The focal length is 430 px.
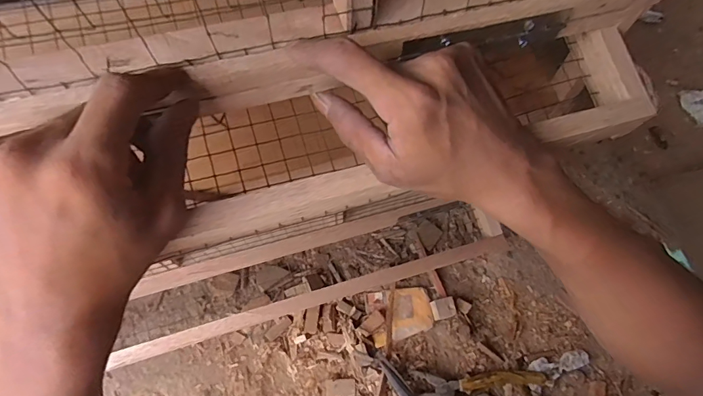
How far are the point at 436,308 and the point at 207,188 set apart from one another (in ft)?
1.40

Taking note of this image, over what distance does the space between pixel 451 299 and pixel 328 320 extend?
0.18 m

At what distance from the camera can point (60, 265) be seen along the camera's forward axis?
7.86 inches

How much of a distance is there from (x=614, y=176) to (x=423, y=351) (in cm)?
44.9

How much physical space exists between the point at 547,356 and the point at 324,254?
1.214ft

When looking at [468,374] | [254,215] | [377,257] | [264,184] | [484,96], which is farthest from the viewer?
[377,257]

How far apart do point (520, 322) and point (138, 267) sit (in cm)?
54.7

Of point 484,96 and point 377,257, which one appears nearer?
point 484,96

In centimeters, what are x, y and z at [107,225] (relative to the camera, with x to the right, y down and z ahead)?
(-10.3, 1.3, 19.8)

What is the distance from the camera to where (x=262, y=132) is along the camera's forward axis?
0.30 m

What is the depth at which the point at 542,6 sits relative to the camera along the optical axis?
0.874 feet

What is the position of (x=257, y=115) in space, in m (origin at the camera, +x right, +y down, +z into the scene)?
(-0.062, -0.055, 0.304)

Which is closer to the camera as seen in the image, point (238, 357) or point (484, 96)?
point (484, 96)

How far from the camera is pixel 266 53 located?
24.7 centimetres

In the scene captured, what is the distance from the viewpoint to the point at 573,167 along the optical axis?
71.5 cm

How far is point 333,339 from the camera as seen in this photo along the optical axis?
606 mm

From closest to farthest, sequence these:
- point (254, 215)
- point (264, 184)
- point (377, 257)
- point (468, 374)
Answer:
point (254, 215) < point (264, 184) < point (468, 374) < point (377, 257)

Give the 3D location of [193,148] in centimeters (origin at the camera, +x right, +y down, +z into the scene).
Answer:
(-10.0, -3.1, 29.4)

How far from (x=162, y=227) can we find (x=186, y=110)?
6.4 cm

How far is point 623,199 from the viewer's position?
67.2 cm

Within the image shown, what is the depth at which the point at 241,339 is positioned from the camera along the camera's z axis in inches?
24.26

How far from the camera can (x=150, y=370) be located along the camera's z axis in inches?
23.41

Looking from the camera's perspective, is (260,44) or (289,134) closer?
(260,44)
